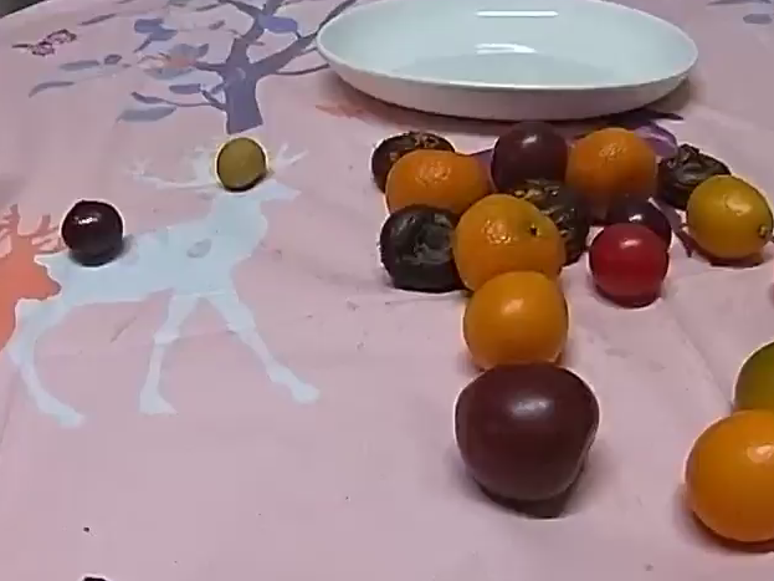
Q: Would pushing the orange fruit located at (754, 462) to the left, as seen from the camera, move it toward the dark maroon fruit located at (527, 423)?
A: yes
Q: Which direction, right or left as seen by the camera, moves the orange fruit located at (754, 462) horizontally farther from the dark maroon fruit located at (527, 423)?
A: right
